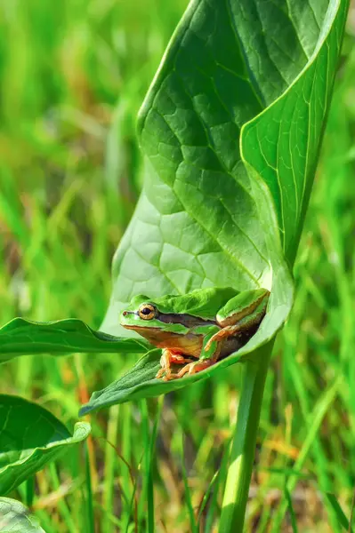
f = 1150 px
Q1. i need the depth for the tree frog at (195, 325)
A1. 33.8 centimetres

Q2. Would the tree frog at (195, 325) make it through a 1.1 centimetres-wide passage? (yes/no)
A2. no

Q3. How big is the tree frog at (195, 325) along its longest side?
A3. 4.1 centimetres

